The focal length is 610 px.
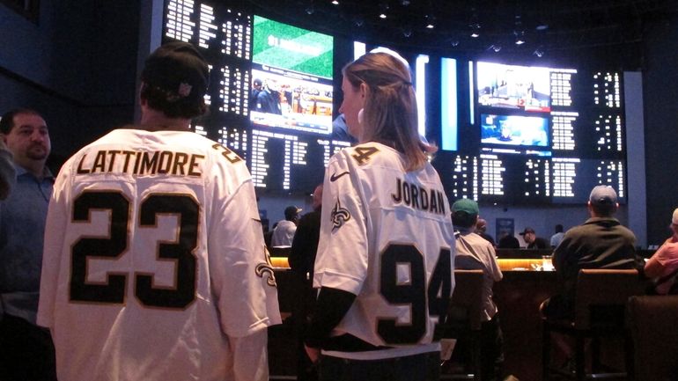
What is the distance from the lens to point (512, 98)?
1033 centimetres

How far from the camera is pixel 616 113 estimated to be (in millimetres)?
10547

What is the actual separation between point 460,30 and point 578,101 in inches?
94.5

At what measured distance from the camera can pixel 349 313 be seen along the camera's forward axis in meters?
1.41

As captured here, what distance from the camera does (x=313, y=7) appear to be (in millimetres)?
9375

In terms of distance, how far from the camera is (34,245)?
7.12 ft

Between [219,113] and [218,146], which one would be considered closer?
[218,146]

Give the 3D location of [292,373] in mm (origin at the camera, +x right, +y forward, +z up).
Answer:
(-343, 4504, -1359)

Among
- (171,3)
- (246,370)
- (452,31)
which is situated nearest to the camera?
(246,370)

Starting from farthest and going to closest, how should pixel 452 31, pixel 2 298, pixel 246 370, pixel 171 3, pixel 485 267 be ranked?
pixel 452 31
pixel 171 3
pixel 485 267
pixel 2 298
pixel 246 370

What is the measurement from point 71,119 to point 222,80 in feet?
6.18

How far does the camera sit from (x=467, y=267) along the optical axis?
3.89 m

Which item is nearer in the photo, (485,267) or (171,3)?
(485,267)

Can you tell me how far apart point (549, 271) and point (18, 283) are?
3.93m

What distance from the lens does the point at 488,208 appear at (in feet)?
36.2

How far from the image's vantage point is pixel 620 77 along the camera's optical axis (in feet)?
35.1

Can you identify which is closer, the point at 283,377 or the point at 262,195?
the point at 283,377

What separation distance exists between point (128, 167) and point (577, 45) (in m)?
11.6

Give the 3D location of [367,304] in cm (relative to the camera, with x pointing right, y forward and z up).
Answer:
(7, 143, -27)

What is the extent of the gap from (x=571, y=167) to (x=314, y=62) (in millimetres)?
4790

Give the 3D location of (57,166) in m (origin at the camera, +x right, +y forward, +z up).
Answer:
(-3.38, 7.29, 0.29)

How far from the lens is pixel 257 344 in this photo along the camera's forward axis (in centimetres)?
137

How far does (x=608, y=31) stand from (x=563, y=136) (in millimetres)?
2669
